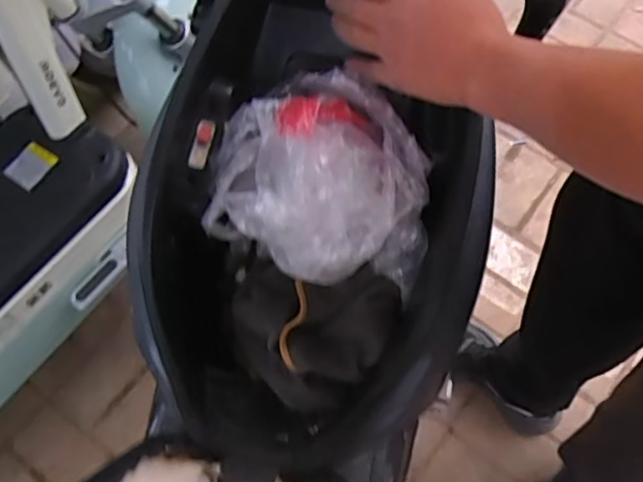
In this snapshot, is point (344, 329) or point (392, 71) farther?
point (344, 329)

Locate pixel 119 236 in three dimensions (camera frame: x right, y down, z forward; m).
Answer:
(-0.302, -0.007, 0.898)

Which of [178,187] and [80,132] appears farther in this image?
[80,132]

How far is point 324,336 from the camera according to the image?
0.524m

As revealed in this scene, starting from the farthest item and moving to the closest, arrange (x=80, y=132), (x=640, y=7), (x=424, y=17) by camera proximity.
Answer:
(x=640, y=7), (x=80, y=132), (x=424, y=17)

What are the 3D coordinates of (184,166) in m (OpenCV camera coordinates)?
(-0.111, -0.061, 0.490)

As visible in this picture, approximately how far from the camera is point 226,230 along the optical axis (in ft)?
1.714

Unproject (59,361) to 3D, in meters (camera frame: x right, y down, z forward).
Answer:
(-0.461, 0.212, 1.060)

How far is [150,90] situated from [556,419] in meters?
0.879

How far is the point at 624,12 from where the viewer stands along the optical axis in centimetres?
141.9

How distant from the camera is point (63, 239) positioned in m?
0.856

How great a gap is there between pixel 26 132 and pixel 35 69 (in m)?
0.141

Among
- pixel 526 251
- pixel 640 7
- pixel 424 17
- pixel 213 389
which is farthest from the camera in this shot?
pixel 640 7

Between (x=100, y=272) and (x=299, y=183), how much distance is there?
557 millimetres

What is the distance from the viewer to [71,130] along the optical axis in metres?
0.879

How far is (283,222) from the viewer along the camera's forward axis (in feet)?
1.492

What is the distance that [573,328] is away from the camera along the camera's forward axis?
883 mm

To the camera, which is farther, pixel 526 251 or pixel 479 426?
pixel 526 251

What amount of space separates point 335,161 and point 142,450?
0.286 meters

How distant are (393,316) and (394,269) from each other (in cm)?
5.5

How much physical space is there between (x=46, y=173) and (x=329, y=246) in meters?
0.595

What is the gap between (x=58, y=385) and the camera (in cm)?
105.5

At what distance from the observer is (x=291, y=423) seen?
0.553 meters
